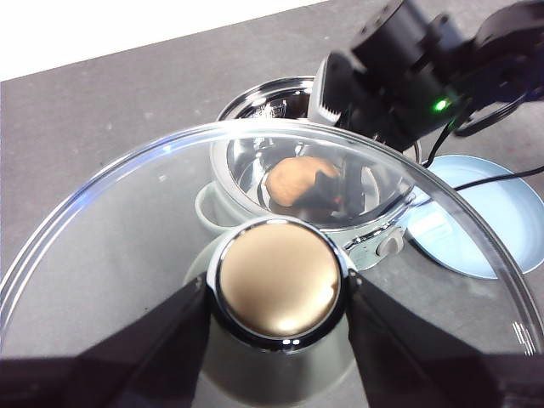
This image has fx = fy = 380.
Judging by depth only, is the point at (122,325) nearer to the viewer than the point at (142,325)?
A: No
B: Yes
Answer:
A
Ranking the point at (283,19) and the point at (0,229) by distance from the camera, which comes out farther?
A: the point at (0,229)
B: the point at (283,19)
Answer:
B
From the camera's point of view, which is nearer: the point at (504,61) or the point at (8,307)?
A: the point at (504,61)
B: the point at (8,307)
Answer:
B
